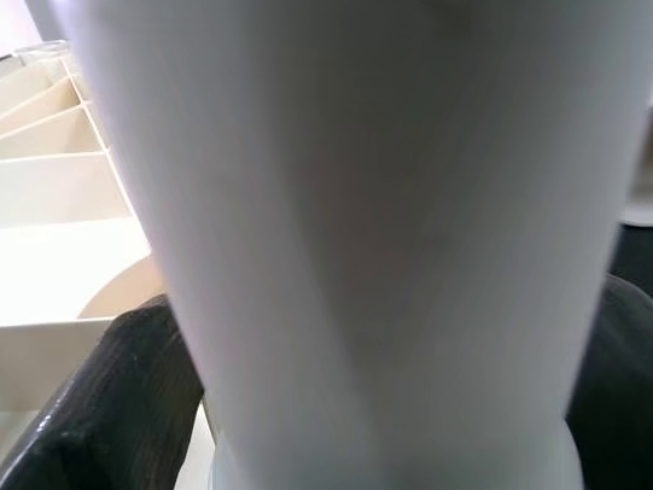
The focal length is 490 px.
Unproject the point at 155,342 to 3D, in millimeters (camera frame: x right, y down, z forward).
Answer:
(-23, 13, 66)

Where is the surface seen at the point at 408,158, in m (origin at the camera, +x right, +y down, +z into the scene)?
(0.008, -0.009, 0.050)

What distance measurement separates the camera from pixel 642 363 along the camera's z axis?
0.061 meters

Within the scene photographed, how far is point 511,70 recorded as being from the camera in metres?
0.047

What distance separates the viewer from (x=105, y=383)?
0.196ft

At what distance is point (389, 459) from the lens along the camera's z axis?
0.058m

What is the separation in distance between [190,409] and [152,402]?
1.1 cm

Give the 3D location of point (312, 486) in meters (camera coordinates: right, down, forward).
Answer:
(-0.002, 0.030, 0.060)

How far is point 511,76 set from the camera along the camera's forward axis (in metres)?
0.047

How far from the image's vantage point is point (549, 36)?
0.045 meters

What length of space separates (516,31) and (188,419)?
66 mm

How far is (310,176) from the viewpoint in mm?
51

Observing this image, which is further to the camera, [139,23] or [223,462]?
[223,462]

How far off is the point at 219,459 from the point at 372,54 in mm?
58

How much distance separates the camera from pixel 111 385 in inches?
2.34

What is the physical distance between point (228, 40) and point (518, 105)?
0.028 m

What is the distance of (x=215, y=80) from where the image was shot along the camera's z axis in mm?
47

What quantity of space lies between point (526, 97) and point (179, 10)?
0.034 meters

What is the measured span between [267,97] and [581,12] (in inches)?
1.15
